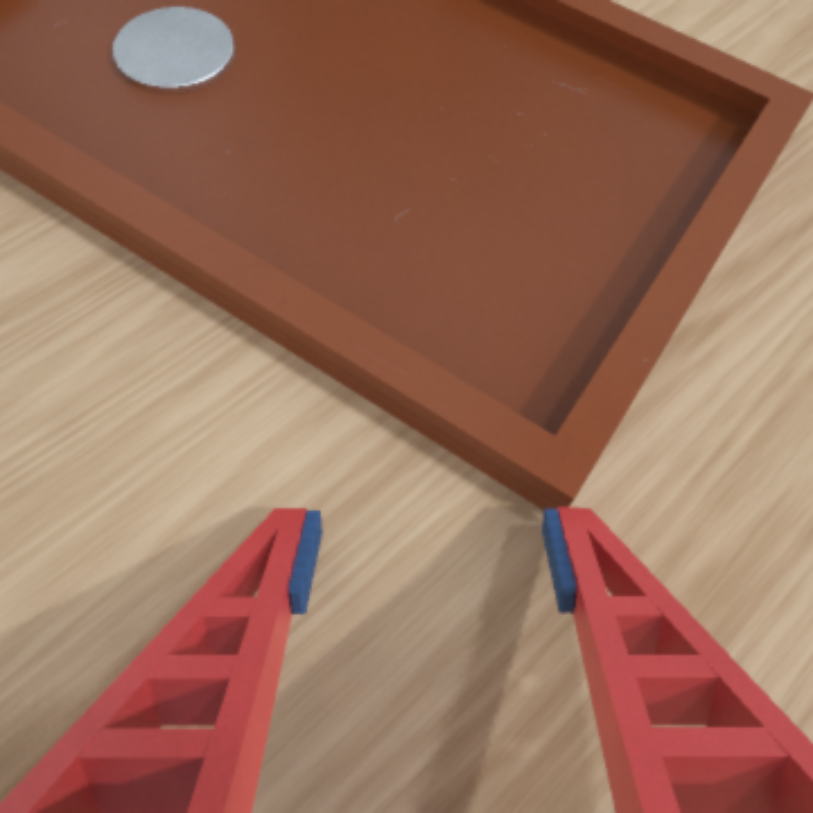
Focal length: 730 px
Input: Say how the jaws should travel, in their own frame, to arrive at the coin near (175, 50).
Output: left by 5.3 cm, then up by 5.9 cm, then forward by 7.9 cm
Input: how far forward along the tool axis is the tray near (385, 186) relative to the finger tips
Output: 5.5 cm
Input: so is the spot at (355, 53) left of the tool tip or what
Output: yep
